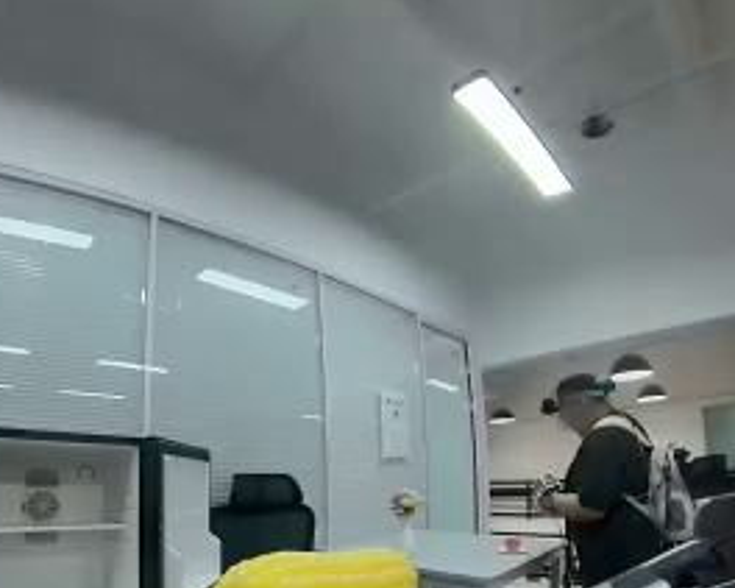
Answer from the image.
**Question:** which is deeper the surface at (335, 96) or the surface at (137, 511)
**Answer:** the surface at (335, 96)

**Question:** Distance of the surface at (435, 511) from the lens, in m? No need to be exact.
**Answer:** about 2.9 meters

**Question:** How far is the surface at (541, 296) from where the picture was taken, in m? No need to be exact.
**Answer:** about 4.1 meters

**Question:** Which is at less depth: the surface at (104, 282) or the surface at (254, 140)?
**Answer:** the surface at (104, 282)

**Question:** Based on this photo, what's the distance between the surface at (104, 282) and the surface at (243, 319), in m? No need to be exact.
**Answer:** about 0.7 meters

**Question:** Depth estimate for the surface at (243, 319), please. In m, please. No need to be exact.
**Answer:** about 2.0 meters

